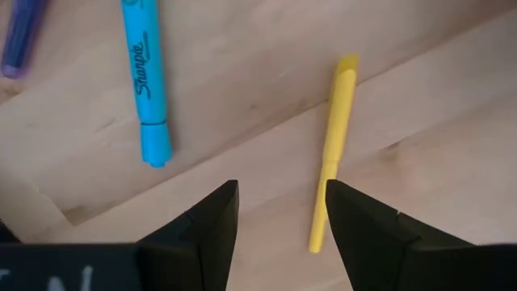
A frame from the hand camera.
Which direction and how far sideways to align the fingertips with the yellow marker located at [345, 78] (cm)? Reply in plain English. Lining my fingers up with the yellow marker located at [345, 78] takes a sideways move of 3.7 centimeters right.
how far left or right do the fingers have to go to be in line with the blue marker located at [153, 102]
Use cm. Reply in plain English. Relative to the jaws, the side-to-side position of the blue marker located at [153, 102] is 7.1 centimeters left.
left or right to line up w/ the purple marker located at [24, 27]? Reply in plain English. To line up with the purple marker located at [24, 27], the gripper must shift left.
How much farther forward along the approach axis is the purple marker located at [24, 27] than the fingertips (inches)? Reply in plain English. Projected onto the approach axis, the distance from the fingertips to the purple marker located at [24, 27] comes to 2.3 inches.
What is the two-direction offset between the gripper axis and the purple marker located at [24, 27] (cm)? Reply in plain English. Aligning the claw with the purple marker located at [24, 27] in the tool frame takes 14.0 centimeters left and 6.9 centimeters up.
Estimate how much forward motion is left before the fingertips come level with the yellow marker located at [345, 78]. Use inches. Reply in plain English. Moving straight along its axis, the tool tip reaches the level of the yellow marker located at [345, 78] after 2.1 inches.
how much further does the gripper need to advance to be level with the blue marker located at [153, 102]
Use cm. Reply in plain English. Along the gripper's pointing direction, the blue marker located at [153, 102] lies ahead of the fingertips by 5.1 centimeters.
